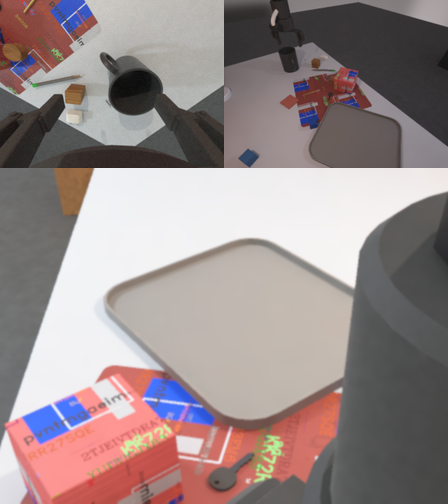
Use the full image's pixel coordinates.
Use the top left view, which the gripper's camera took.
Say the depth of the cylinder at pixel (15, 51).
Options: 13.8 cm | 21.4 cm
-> 21.4 cm
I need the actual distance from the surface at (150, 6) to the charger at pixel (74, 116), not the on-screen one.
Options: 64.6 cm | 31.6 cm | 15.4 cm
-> 31.6 cm
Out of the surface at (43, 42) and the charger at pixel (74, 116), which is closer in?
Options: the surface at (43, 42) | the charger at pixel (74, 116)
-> the surface at (43, 42)
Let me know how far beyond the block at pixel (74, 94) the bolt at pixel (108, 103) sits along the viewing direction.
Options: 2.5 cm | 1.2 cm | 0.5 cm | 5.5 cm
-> 5.5 cm
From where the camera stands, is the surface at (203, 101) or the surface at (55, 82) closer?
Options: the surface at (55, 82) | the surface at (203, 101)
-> the surface at (55, 82)
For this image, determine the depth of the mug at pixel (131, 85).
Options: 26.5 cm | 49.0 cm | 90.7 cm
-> 26.5 cm
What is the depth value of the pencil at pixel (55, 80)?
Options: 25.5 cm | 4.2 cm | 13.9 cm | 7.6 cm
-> 25.5 cm
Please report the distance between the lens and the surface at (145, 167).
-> 2.0 cm
